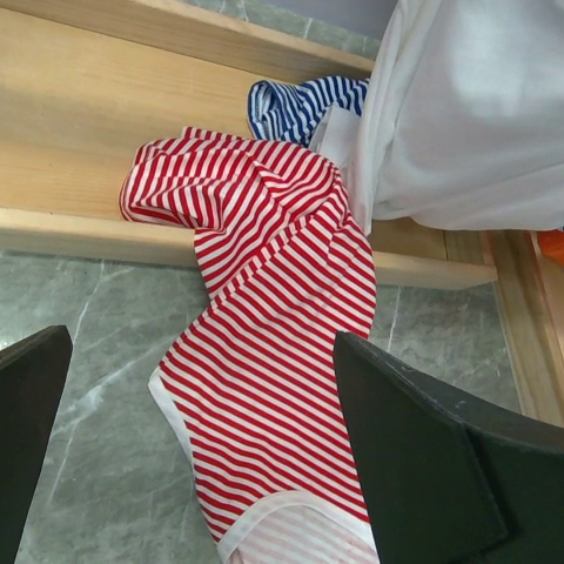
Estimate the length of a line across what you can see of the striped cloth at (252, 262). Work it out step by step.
Actual size ≈ 31.6 cm
Edges: (226, 135), (300, 491)
Size in the image = sqrt((300 - 226)^2 + (491 - 135)^2) = 364 px
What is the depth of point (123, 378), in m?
0.369
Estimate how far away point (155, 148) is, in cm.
39.9
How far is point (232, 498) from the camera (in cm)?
35.3
